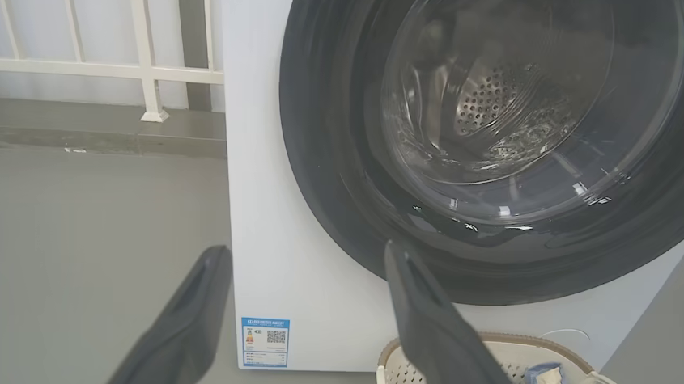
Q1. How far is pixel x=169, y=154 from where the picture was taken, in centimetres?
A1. around 120.0 centimetres

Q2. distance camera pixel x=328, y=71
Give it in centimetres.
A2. around 35.5 centimetres

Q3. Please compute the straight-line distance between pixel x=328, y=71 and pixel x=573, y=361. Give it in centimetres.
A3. around 49.5 centimetres

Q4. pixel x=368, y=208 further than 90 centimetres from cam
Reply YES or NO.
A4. NO

